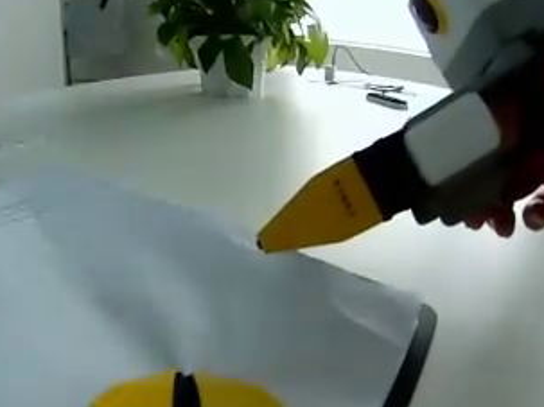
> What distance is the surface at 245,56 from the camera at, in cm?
Close to 63.9 cm.
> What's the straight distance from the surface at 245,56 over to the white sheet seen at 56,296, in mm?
About 584 mm, straight-line.
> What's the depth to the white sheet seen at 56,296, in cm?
About 14.4 cm.
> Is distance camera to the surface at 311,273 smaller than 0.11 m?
no
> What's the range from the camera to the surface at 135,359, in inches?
The surface at 135,359 sits about 4.6 in away.
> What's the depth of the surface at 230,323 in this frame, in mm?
Its depth is about 143 mm.
